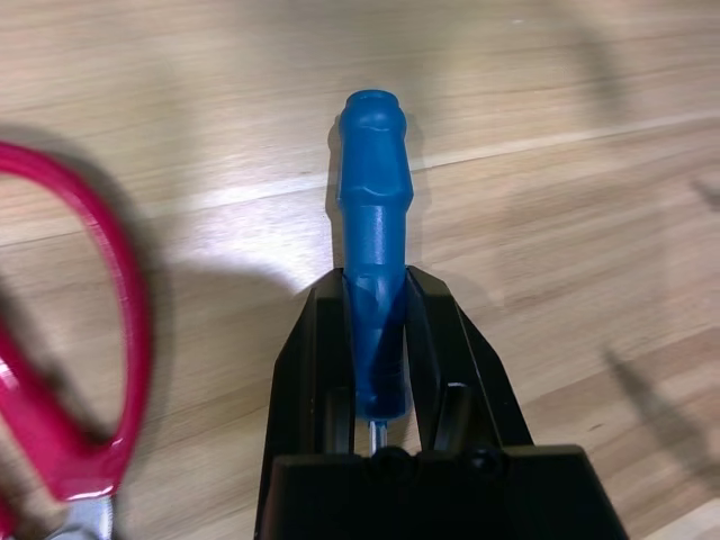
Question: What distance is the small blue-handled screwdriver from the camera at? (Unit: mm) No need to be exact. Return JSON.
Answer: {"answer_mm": 117}

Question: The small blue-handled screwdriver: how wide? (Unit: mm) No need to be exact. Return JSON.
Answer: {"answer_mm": 16}

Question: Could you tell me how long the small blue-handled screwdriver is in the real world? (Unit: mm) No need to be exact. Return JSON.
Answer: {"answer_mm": 92}

